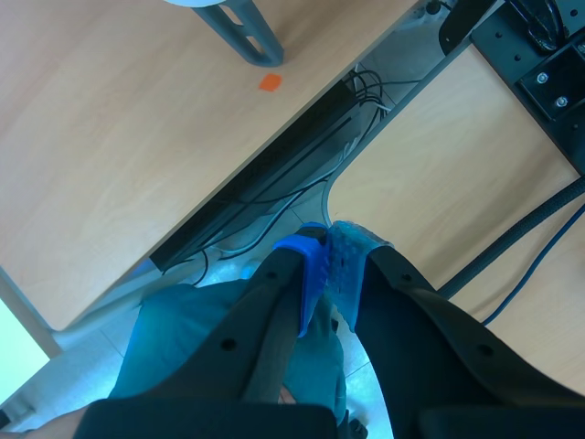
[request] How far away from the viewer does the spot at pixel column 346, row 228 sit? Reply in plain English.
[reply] The image puts the spot at pixel column 346, row 228 at a depth of 12.5 cm.
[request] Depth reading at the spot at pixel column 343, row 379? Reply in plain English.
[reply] The camera's distance to the spot at pixel column 343, row 379 comes out to 73.0 cm.
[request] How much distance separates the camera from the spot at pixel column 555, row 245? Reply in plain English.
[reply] The spot at pixel column 555, row 245 lies at roughly 38.3 cm from the camera.
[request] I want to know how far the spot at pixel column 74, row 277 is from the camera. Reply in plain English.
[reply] The camera is separated from the spot at pixel column 74, row 277 by 51.5 cm.
